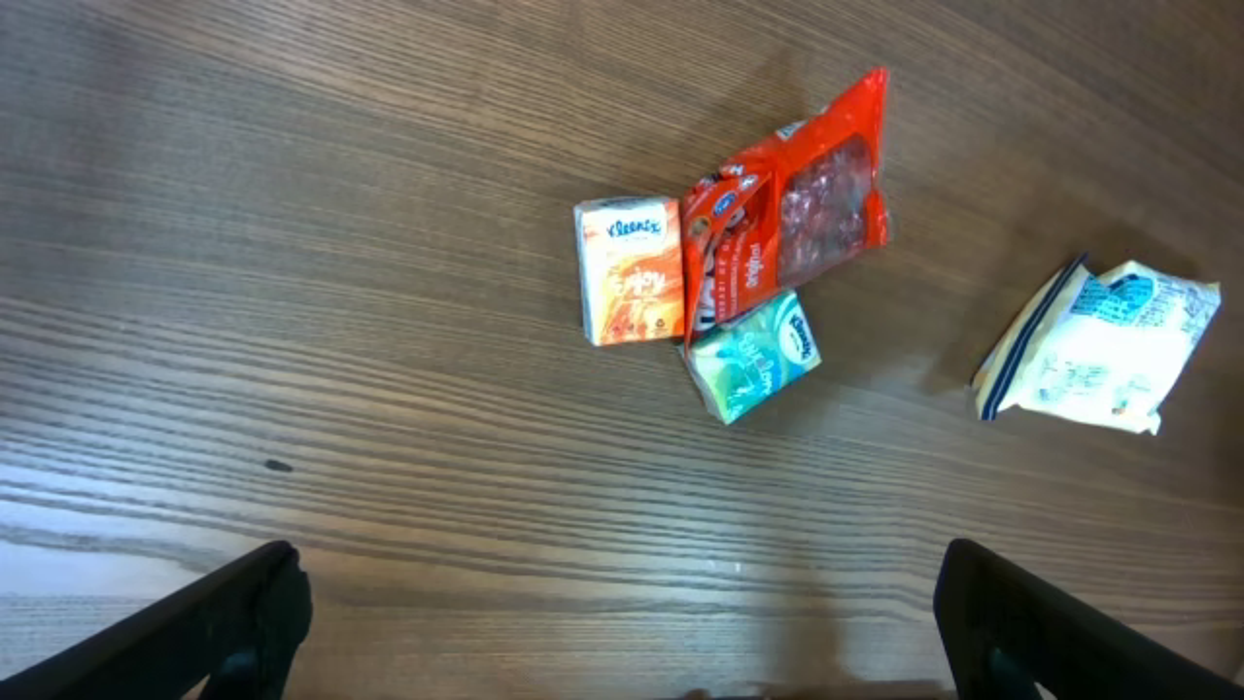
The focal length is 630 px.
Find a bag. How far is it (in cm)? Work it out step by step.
Position in the image: (1099, 347)
Opposite edges: (1002, 334), (1192, 352)
Size in the image = √((1192 − 1002)² + (352 − 334)²) = 191 px
Actual size ≈ 14.0 cm
Depth = focal length × actual size / size in the image = 630 × 14.0 / 191 = 46.2 cm
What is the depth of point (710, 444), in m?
0.41
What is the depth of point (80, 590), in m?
0.32
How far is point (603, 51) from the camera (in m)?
0.32
